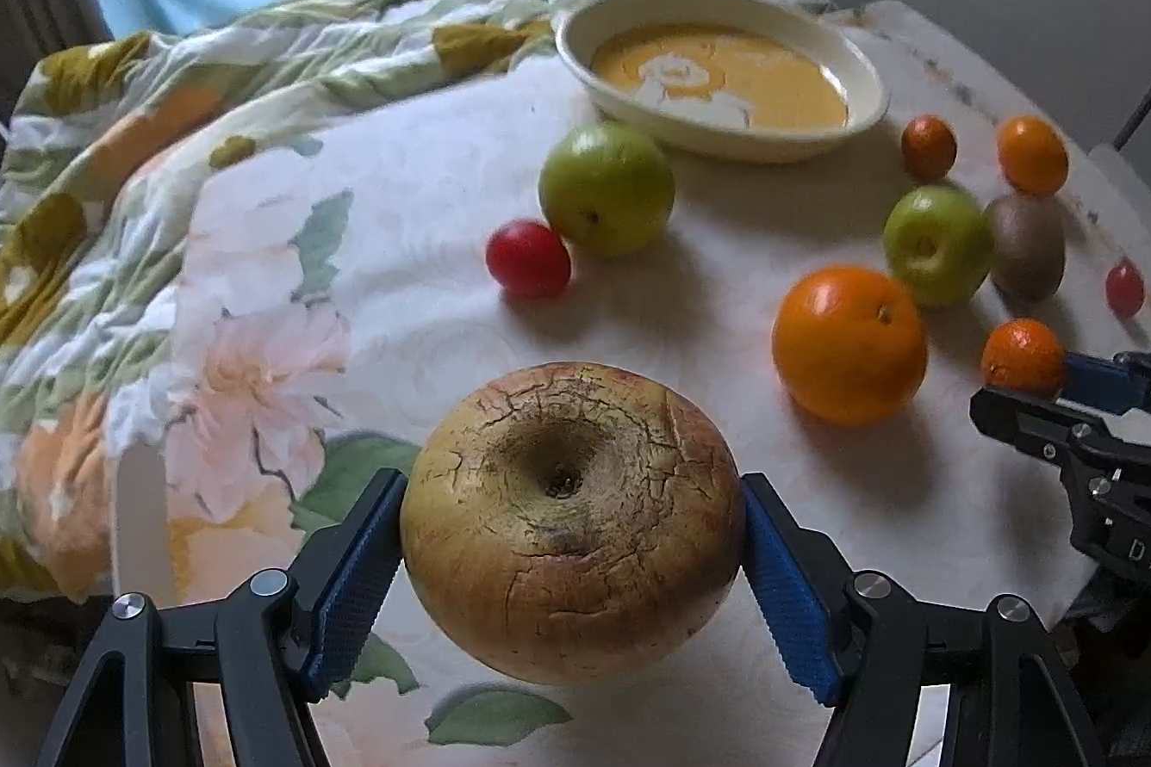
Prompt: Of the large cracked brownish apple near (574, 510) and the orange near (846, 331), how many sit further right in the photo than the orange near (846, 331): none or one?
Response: none

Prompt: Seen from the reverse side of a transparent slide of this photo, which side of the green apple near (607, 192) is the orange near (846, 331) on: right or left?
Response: left

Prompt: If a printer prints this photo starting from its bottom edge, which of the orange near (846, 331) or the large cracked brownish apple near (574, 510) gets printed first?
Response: the large cracked brownish apple

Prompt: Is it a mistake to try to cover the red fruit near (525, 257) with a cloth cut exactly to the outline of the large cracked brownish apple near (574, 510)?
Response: no

